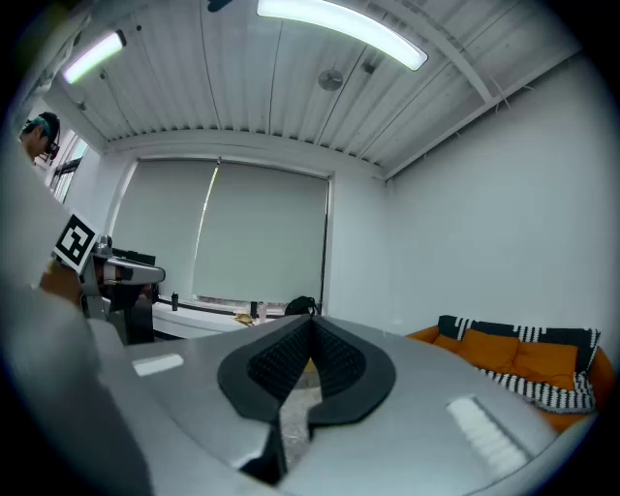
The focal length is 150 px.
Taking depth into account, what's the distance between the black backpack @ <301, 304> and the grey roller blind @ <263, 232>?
About 102.8 cm.
